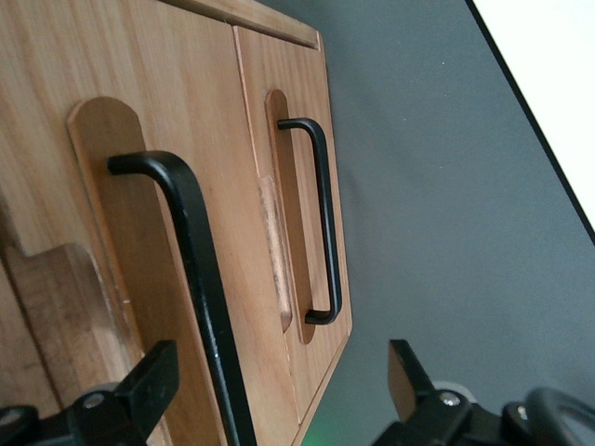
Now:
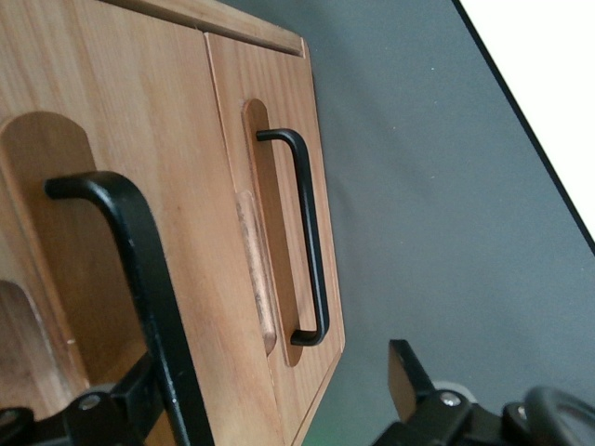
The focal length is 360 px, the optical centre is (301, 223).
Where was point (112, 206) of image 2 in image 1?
[168, 180]
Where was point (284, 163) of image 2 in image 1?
[301, 151]
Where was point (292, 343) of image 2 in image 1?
[306, 322]
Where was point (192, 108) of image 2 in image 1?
[222, 97]
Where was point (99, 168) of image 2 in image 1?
[148, 149]
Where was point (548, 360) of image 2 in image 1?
[546, 344]
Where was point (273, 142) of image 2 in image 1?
[292, 131]
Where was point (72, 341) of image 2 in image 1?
[128, 301]
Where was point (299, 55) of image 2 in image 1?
[315, 48]
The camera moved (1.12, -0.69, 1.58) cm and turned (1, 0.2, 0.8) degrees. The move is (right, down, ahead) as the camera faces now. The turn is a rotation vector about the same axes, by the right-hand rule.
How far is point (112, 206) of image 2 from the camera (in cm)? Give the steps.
Match in image 1: (168, 180)
Lens distortion: small
Without the rotation = (168, 180) rotated by (-1, -0.2, -0.8) degrees = (166, 188)
Shift in x = 166 − 112 = 54 px
Pixels from centre = 166 − 301 = -135 px
Depth = (focal length × move right − pixels from centre × move ahead) / shift = (360 × 1.12 − (-135) × 1.58) / 54 = (403.2 − (-213.3)) / 54 = 616.5 / 54 = 11.4 cm
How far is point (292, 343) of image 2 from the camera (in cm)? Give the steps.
Match in image 1: (306, 322)
Lens distortion: small
Without the rotation = (306, 322) rotated by (-1, -0.2, -0.8) degrees = (306, 329)
Shift in x = 306 − 292 = 14 px
Pixels from centre = 306 − 301 = 5 px
Depth = (focal length × move right − pixels from centre × move ahead) / shift = (360 × 1.12 − 5 × 1.58) / 14 = (403.2 − 7.9) / 14 = 395.3 / 14 = 28.2 cm
